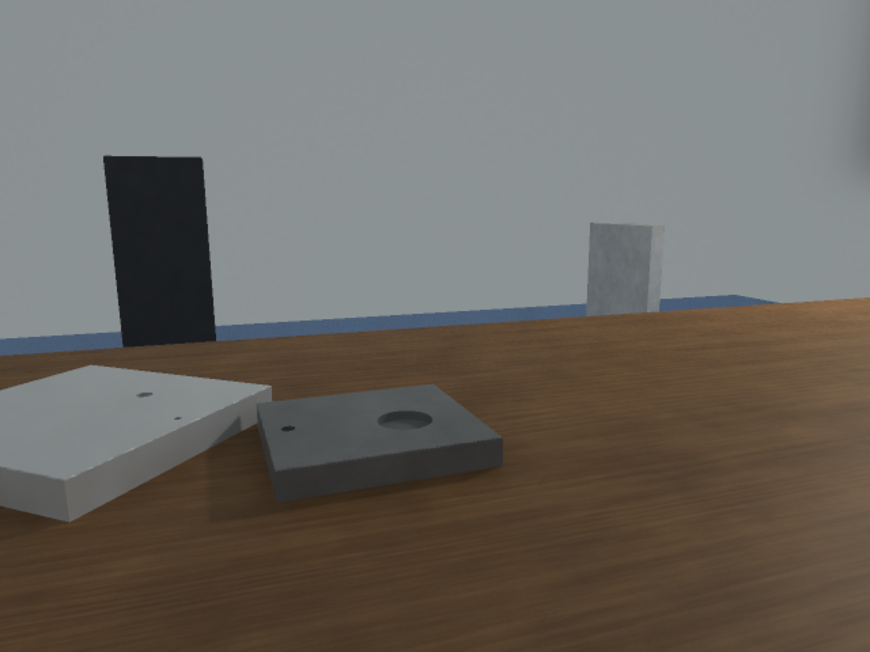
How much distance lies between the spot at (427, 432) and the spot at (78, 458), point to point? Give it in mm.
~171 mm
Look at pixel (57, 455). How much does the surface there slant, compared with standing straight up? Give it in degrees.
~90 deg
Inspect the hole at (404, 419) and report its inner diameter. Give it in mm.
~32 mm
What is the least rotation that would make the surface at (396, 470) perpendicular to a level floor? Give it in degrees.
~0 deg
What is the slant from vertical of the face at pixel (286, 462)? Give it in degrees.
~88 deg
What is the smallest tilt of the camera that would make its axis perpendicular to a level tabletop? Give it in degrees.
~79 deg
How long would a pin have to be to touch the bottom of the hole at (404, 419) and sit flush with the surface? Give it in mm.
~5 mm
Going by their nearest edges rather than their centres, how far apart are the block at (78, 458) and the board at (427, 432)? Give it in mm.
~6 mm
